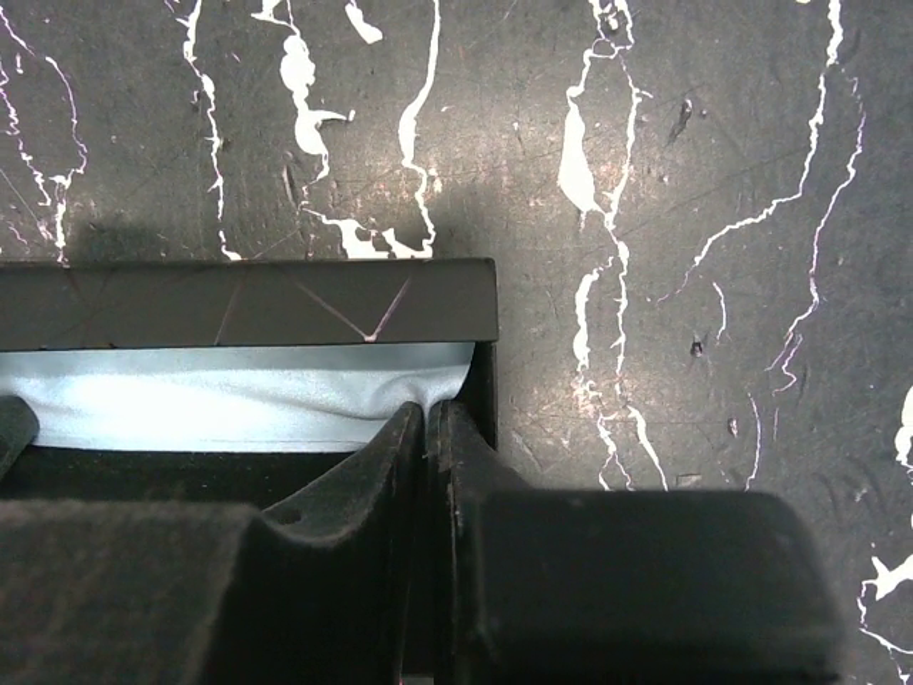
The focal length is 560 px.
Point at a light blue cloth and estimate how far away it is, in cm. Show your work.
Position in the image: (210, 398)
Endpoints: (29, 404), (454, 396)
Size in the image = sqrt((454 - 29)^2 + (404 - 396)^2) = 425 px
Actual size: about 11.5 cm
Depth = focal length * actual size / size in the image = 560 * 11.5 / 425 = 15.2 cm
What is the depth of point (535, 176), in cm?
14.6
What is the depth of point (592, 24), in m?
0.139
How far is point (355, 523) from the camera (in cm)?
6.7
